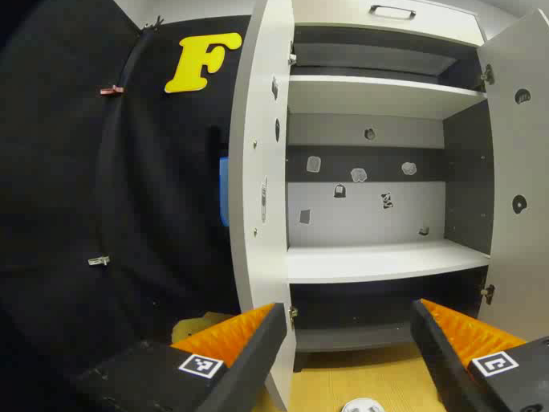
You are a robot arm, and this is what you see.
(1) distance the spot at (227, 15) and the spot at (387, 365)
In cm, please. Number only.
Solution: 156.0
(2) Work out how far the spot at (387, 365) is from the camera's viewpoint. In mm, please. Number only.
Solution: 486
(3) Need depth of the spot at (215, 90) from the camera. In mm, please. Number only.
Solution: 854
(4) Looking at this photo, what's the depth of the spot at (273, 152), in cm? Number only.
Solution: 36.2
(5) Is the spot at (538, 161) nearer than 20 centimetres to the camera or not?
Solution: No.
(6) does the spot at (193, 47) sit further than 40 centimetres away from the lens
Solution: Yes.
